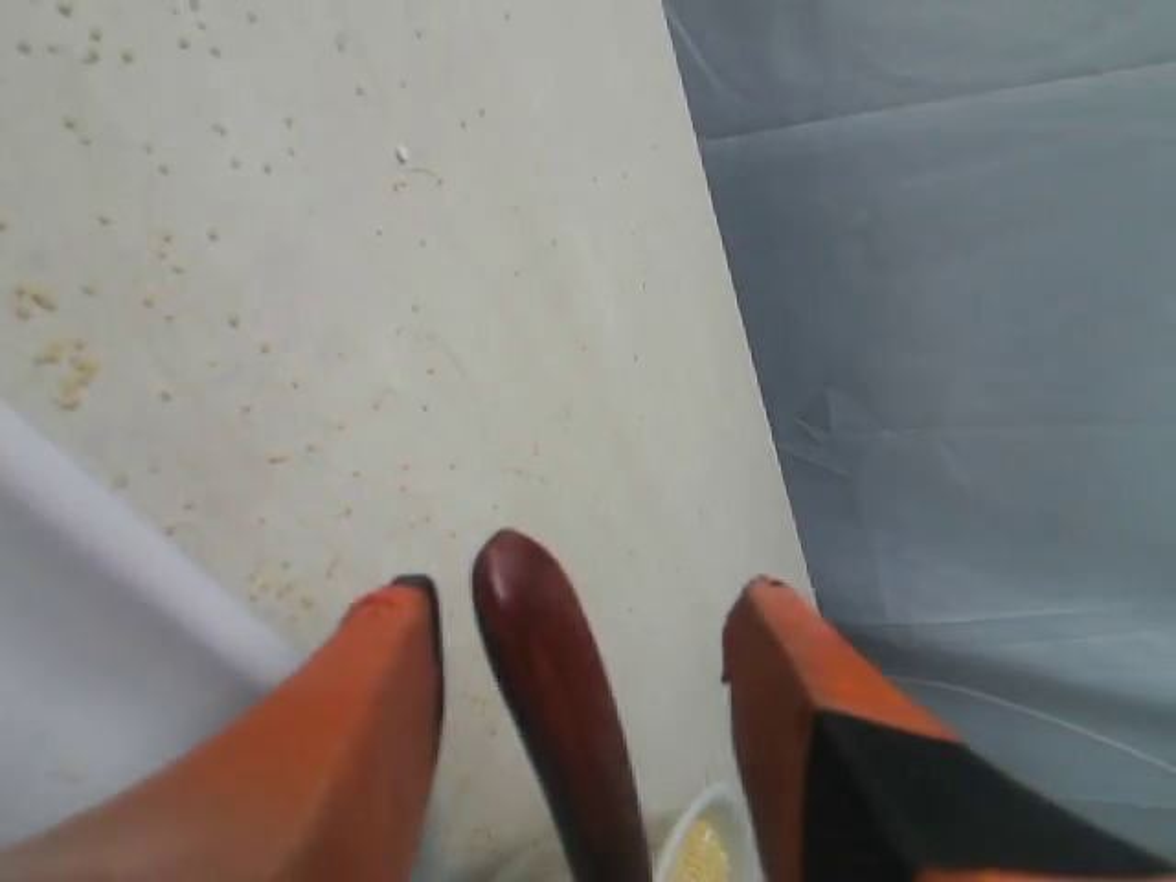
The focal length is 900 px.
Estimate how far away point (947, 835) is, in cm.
6.6
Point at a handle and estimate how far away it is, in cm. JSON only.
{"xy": [554, 682], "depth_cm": 10.2}
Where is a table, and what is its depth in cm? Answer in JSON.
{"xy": [370, 276], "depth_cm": 17.4}
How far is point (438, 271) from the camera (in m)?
0.196
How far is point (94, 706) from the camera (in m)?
0.114
